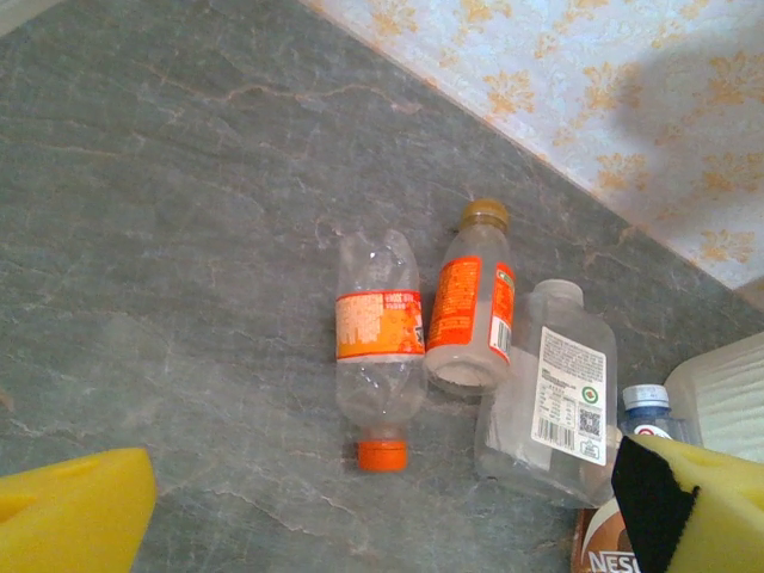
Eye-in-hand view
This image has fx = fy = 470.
With y growing downward, would a filter keeping objects whose y is greater than the y of the white label near (552, 395) keep the brown-capped orange-label bottle near (472, 302)? Return JSON.
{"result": "no"}

In the camera image, if the gripper moves a little to the left, is it moving away from or toward the brown bottle near (599, 546)? Return JSON.
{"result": "away from"}

If a robot used the orange-capped bottle near (380, 344)'s position as its estimate of where the blue-capped bottle near (645, 410) is, which way would that estimate be off in the image, left or right? Return JSON.
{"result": "left"}

In the camera view, does sliding the orange-capped bottle near (380, 344) toward the white label near (552, 395) mean moving it left or right? Return JSON.
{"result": "right"}

If you crop this photo from the top edge downward, is the orange-capped bottle near (380, 344) the last of the two to be cut away, compared with the brown bottle near (599, 546)? Return JSON.
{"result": "no"}

